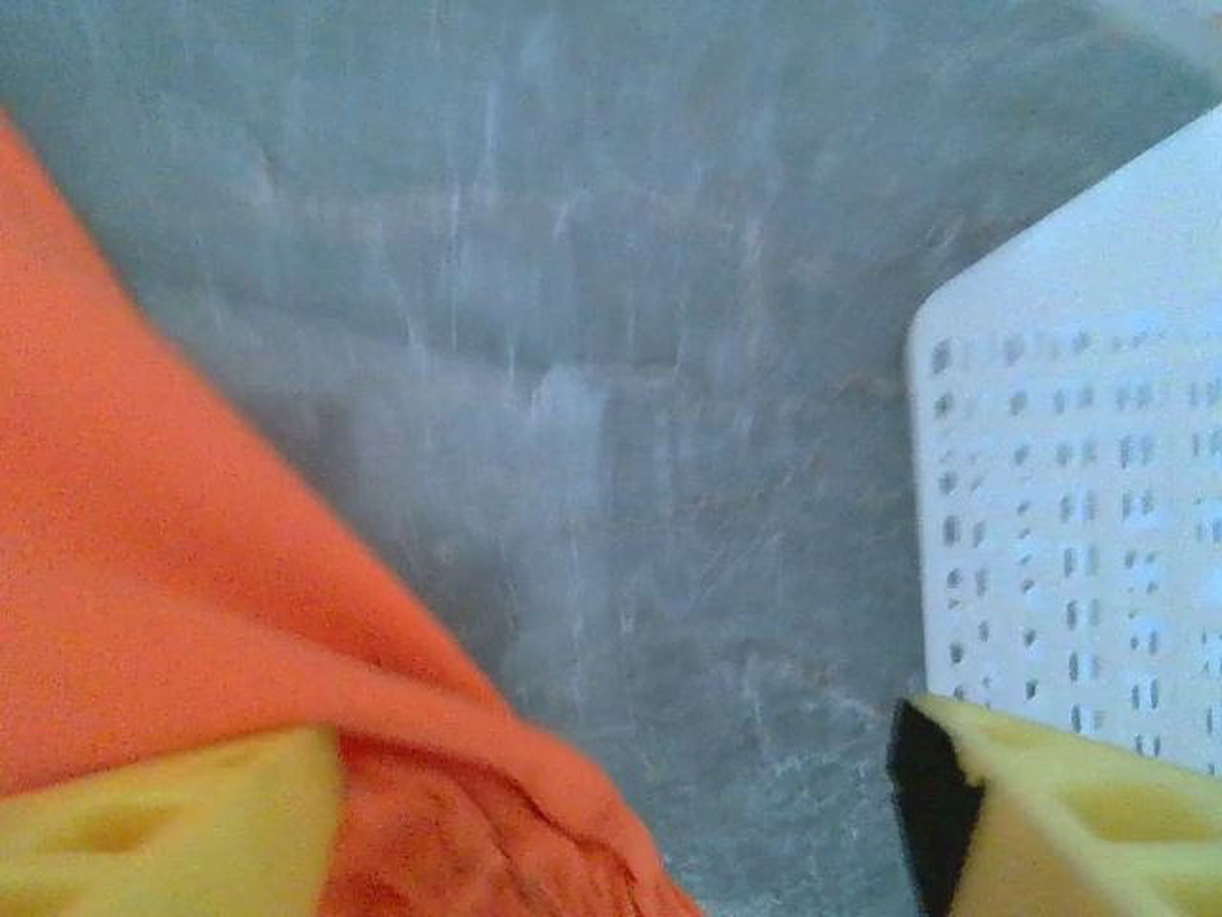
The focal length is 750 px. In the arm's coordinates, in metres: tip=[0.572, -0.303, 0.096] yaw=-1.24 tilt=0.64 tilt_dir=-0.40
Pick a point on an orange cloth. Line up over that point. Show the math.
Orange cloth: pixel (188, 602)
Spot straight below the gripper: (463, 632)
Gap right in the picture ≈ -0.050 m
Gap up in the picture ≈ 0.015 m
Picture right, in the arm's axes = (cos(yaw), sin(yaw)) = (cos(-1.24), sin(-1.24)) = (0.325, -0.946)
Picture up, in the arm's axes = (-sin(yaw), cos(yaw)) = (0.946, 0.325)
Move = gap right × picture right + gap up × picture up = -0.050 × (0.325, -0.946) + 0.015 × (0.946, 0.325) = (-0.002, 0.052) m
Goal = tip + move = (0.572, -0.303) + (-0.002, 0.052) = (0.570, -0.251) m
Length of the move = √((-0.002)² + 0.052²) = 0.052 m
Already lined up (within 0.02 m)? 0.052 ≥ 0.02, so no
